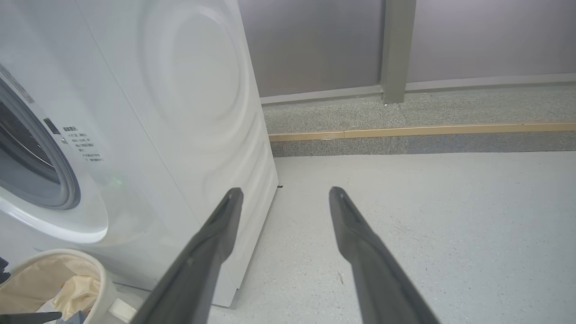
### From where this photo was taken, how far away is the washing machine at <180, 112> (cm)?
That's 33 centimetres.

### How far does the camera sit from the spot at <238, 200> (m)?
0.10 metres, roughly.

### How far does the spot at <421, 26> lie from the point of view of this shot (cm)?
The spot at <421, 26> sits about 87 centimetres away.

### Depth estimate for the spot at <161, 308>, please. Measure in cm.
The camera is 6 centimetres from the spot at <161, 308>.

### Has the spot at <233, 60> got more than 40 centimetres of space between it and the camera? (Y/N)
Y

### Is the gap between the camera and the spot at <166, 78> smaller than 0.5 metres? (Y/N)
Y

